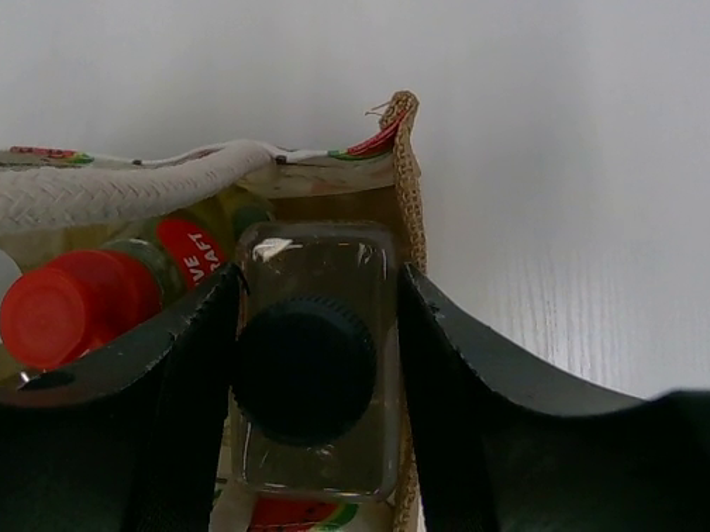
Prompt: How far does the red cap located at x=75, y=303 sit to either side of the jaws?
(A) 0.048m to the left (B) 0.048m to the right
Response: (A) 0.048m to the left

